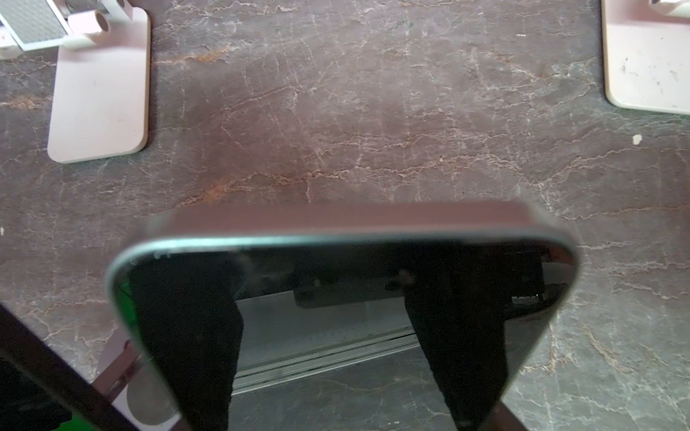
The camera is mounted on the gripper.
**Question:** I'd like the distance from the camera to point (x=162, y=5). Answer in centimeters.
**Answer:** 23.7 cm.

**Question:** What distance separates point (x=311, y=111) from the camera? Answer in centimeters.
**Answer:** About 20.8 cm.

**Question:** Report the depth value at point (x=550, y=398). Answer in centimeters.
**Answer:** Close to 15.9 cm.

